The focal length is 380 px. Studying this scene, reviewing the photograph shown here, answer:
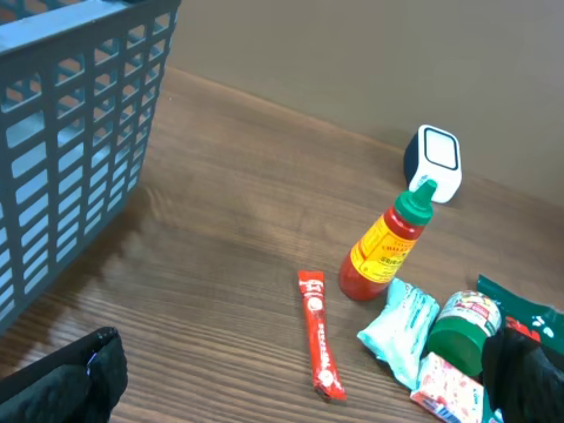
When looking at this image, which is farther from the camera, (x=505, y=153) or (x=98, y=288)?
(x=505, y=153)

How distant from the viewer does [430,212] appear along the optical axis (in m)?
0.389

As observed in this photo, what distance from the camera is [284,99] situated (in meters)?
0.770

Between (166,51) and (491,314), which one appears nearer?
(166,51)

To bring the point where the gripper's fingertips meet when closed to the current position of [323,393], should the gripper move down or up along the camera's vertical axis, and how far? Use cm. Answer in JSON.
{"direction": "down", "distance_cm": 15.1}

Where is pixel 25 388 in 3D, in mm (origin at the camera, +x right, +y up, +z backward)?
(-44, -30, -68)

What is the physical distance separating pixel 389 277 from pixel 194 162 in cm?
32.4

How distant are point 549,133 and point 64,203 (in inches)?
33.84

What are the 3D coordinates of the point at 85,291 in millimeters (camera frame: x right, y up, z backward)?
(-194, -80, -391)

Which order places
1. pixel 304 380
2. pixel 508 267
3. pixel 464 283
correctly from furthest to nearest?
pixel 508 267
pixel 464 283
pixel 304 380

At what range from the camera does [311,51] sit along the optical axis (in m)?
0.697

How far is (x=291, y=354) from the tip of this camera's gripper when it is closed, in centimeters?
33.2

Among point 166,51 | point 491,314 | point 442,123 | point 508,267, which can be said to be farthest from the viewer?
point 442,123

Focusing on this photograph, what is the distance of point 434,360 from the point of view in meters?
0.416

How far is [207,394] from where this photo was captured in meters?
0.354

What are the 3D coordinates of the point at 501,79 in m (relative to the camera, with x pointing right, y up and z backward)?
(0.413, 0.250, -0.686)

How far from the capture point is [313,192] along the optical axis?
61.2cm

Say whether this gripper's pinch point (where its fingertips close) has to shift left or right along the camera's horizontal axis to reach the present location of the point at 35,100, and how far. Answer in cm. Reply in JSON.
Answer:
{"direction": "left", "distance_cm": 13.0}

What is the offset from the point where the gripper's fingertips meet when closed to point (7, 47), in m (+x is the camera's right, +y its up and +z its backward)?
(-0.116, 0.100, -0.065)

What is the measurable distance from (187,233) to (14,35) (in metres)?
0.328

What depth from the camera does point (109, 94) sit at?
0.280 metres

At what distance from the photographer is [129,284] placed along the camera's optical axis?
409 millimetres

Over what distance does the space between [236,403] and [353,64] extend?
599 mm

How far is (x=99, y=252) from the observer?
425 millimetres

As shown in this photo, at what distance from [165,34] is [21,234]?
0.188 metres

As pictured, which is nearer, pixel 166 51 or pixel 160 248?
pixel 166 51

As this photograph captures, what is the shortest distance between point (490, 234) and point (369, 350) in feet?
1.299
